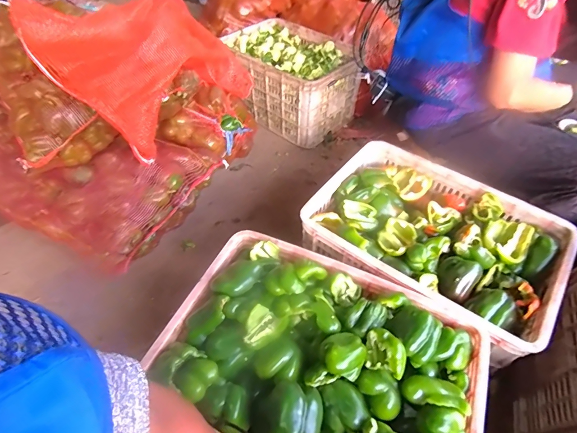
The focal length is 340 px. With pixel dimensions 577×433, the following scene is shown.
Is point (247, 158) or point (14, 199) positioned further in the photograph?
point (247, 158)

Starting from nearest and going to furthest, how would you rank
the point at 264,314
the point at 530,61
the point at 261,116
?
1. the point at 264,314
2. the point at 530,61
3. the point at 261,116

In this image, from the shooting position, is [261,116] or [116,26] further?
[261,116]

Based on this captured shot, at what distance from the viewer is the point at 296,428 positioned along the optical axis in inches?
18.36

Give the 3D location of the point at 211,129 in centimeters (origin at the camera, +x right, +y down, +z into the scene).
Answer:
(-25.6, -29.0, 113.9)

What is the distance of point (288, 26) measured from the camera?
1.454 m

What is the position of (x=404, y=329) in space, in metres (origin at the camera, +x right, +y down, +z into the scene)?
(0.189, 0.185, 0.559)

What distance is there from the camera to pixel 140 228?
36.97 inches

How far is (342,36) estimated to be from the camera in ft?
4.760

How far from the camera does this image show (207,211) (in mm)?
1113

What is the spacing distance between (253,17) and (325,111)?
0.599 m

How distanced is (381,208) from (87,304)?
82.1 cm

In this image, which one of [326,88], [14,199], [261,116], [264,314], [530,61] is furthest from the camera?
[261,116]

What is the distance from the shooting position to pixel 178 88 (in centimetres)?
95.7

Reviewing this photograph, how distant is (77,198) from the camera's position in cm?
90.0

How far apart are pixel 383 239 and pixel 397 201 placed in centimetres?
14.3

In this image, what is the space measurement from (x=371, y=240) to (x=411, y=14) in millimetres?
575

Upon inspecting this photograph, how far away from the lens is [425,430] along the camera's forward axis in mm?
485

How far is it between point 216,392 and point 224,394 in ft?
0.042

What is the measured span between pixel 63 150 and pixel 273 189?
61.8 centimetres

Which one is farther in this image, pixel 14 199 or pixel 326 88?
pixel 326 88

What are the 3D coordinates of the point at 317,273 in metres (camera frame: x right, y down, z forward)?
(0.055, 0.107, 0.642)

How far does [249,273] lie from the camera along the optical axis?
64.5 cm
